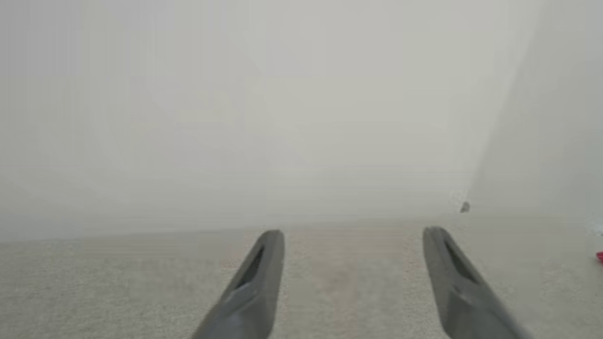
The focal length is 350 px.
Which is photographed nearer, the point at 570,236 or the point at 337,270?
the point at 337,270

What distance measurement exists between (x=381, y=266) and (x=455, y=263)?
24.2 cm

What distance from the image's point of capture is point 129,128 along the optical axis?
430mm

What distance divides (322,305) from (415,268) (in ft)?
0.351

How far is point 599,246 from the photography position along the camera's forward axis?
431 millimetres

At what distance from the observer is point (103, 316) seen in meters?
0.238

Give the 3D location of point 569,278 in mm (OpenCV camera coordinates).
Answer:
(290, 119, 334)

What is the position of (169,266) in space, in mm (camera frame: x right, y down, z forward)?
(-103, 77, 293)

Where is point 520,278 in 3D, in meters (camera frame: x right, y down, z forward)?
(0.220, 0.110, 0.321)

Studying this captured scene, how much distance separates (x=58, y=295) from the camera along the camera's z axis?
25.4 centimetres

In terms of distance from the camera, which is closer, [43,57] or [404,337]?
[404,337]

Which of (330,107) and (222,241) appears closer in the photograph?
(222,241)

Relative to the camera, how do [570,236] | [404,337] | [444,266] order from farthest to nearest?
[570,236]
[404,337]
[444,266]

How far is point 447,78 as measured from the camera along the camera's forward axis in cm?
55.9

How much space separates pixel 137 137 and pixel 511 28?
59.7cm

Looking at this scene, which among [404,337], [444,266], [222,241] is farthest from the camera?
[222,241]

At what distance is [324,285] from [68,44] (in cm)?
33.8

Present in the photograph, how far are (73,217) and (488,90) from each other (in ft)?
2.166

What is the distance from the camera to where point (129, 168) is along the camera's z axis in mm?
450

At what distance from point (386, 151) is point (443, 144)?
0.128m

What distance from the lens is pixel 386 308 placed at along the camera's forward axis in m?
0.262

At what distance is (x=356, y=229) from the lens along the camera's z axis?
1.240ft

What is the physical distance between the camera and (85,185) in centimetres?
44.0
